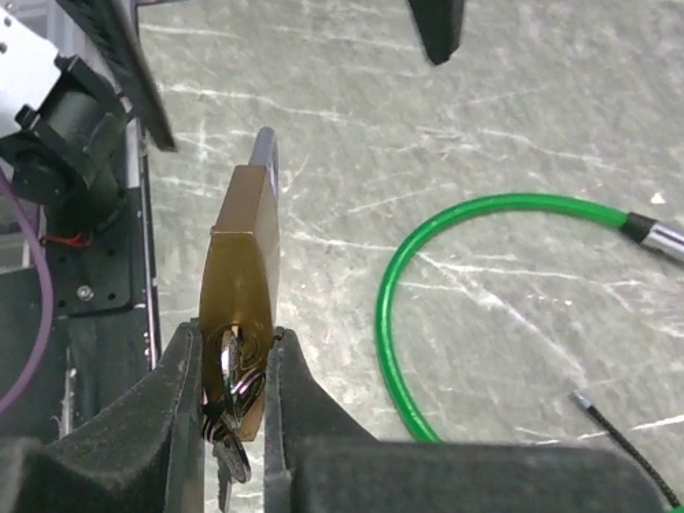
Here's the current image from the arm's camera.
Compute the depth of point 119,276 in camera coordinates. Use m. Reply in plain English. Looking through the camera, point 119,276 is about 0.462 m away.
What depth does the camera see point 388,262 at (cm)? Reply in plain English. Point 388,262 sits 49.6 cm from the camera.
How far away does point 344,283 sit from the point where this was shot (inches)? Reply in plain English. Point 344,283 has a depth from the camera of 19.2 in.
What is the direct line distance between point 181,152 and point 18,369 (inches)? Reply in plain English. The vector from point 181,152 to point 18,369 has a length of 9.2 in.
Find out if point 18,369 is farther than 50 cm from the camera No
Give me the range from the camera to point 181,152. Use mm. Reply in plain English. From the viewpoint of this photo, point 181,152 is 535 mm away.
